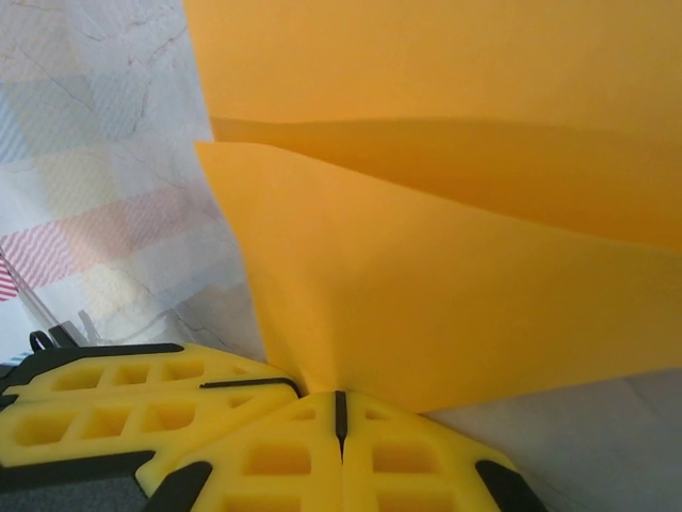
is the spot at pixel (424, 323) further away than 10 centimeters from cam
nope
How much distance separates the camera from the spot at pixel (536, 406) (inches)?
2.4 inches
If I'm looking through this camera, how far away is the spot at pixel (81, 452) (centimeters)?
7.7 centimeters
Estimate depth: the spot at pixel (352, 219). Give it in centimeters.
6.9 centimeters
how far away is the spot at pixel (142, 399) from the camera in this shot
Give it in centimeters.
9.3 centimeters
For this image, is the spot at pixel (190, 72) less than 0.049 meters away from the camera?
nope
